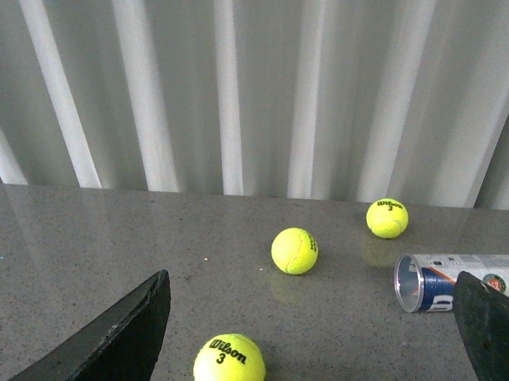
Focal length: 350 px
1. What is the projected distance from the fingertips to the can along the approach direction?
24.8 cm
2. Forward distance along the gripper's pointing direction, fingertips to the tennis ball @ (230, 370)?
11.9 cm
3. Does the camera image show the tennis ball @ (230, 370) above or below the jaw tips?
Below
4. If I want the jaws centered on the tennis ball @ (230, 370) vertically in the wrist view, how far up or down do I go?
Down: 20.6 cm
